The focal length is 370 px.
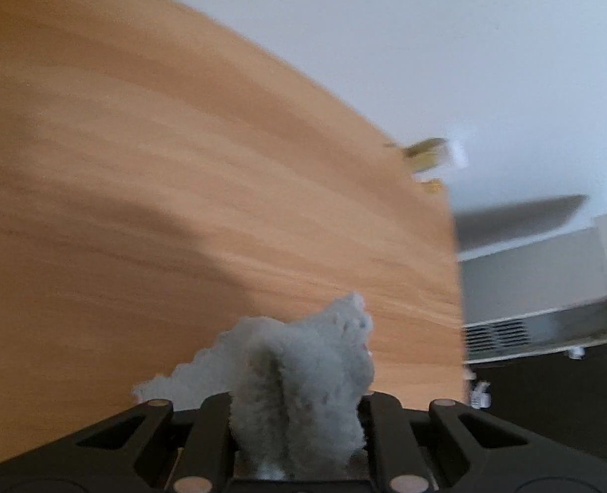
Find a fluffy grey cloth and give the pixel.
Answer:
[297, 380]

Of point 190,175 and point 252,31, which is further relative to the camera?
point 252,31

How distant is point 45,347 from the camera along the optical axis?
6.00 inches

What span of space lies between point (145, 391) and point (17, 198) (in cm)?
13.1

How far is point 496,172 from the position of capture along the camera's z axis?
0.520 meters

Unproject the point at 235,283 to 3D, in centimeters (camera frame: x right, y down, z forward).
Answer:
(-4.6, 2.5, 25.0)

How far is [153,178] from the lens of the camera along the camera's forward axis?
0.744 feet

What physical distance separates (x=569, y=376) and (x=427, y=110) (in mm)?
1364

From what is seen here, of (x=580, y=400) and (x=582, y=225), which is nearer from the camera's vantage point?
(x=582, y=225)

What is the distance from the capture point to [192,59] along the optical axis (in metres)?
0.275

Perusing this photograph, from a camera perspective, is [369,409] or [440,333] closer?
[369,409]

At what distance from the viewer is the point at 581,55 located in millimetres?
281

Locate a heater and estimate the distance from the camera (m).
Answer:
[545,306], 0.490 m

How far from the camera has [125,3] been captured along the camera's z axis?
0.783ft

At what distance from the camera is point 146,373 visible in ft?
0.619

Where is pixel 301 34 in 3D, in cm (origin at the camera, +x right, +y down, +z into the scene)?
(-0.2, -20.9, 32.3)

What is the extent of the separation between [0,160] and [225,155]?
0.535 ft

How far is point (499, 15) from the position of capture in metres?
0.269

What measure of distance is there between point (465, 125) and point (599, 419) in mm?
1403
